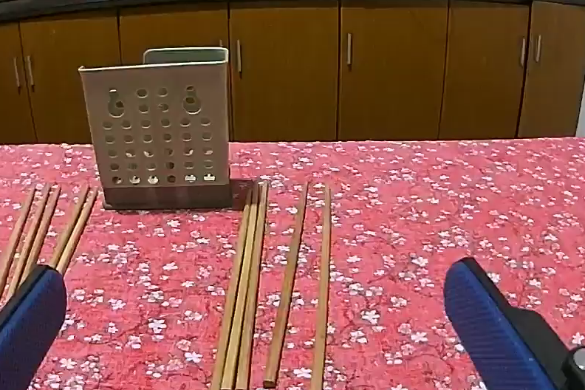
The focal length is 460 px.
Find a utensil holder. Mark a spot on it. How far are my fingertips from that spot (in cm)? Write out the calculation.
Where the fingertips would meet: at (260, 260), depth ~ 12.9 cm
Utensil holder: at (160, 113), depth ~ 39.8 cm
Ahead = object depth - fingertip depth = 39.8 - 12.9 = 26.9 cm
Right of the fingertips ~ -8.6 cm
Down from the fingertips ~ -5.6 cm
Straight-line distance = sqrt(ahead**2 + right**2 + down**2) = sqrt(26.9**2 + (-8.6)**2 + (-5.6)**2) = 28.8 cm
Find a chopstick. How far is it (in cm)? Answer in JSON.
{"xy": [300, 220], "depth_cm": 40.5}
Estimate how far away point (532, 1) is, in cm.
150.9
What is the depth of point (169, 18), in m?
1.480
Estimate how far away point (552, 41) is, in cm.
156.6
